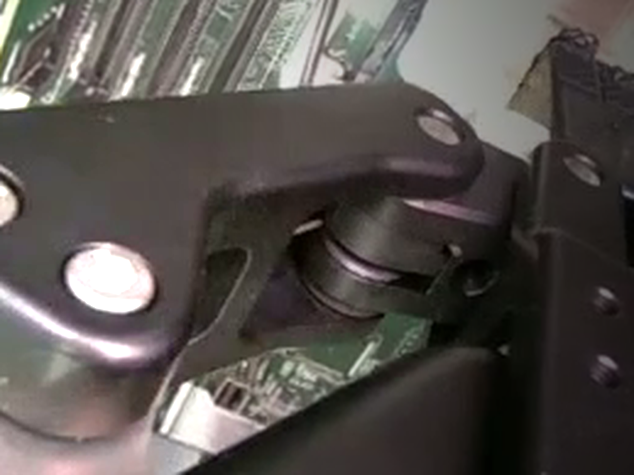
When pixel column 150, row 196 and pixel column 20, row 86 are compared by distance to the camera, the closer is pixel column 150, row 196.
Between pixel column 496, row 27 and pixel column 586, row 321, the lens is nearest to pixel column 586, row 321.
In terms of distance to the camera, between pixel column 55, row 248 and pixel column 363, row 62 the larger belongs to pixel column 363, row 62.
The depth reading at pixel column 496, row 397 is 3.2 inches.
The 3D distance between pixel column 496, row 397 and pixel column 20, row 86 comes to 5.0 inches.
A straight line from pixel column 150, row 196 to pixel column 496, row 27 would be 4.0 inches long.
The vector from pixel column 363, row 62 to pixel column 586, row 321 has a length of 4.2 inches.
